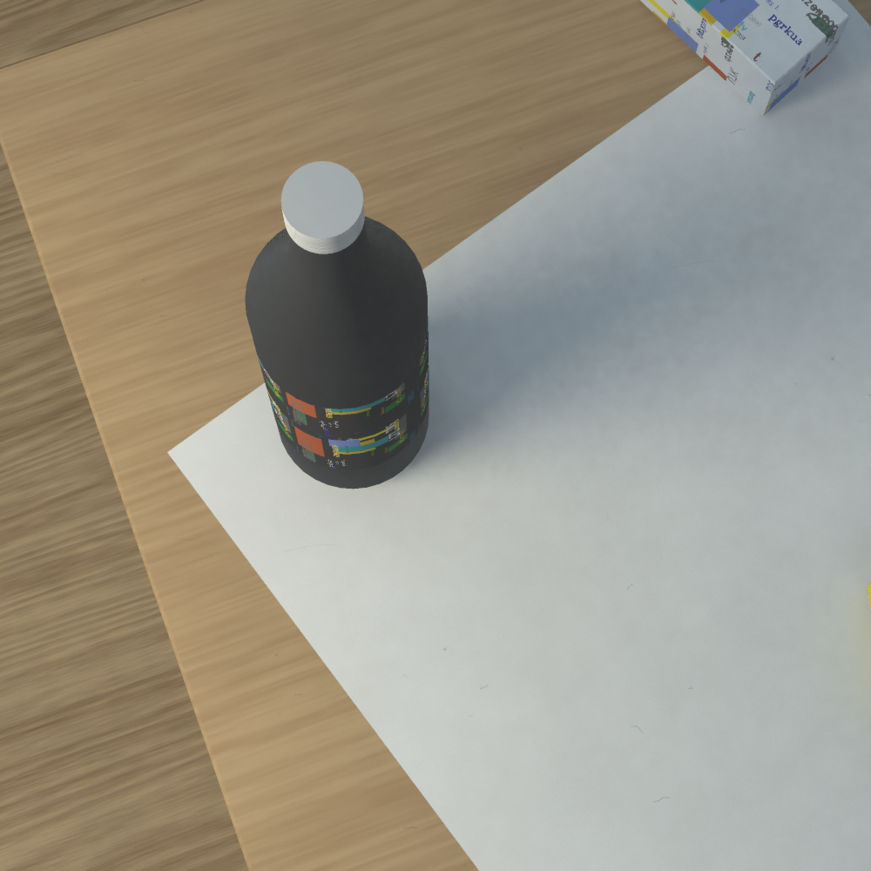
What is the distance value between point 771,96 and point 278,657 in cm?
37.5

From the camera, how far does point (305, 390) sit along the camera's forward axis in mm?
909

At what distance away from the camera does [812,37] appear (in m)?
1.089

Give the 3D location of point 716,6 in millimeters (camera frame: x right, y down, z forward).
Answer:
(142, -216, 1094)

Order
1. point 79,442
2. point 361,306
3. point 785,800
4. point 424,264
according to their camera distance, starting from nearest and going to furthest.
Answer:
point 361,306 < point 785,800 < point 424,264 < point 79,442

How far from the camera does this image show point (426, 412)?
104.4 centimetres

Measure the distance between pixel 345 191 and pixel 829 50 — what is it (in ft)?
1.379

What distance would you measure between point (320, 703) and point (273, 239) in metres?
0.257

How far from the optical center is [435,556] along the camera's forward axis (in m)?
1.065

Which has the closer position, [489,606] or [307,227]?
[307,227]

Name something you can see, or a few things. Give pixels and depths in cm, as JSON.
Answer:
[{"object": "bottle", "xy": [340, 333], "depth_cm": 86.7}]

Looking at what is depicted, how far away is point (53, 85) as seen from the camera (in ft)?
3.702

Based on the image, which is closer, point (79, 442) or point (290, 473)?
point (290, 473)

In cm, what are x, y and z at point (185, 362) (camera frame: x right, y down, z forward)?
(-12.5, -3.7, 109.1)

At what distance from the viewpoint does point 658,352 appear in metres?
1.091

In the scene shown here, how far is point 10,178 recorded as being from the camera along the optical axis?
5.918ft

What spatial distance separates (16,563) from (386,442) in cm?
78.8

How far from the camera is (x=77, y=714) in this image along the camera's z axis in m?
1.692
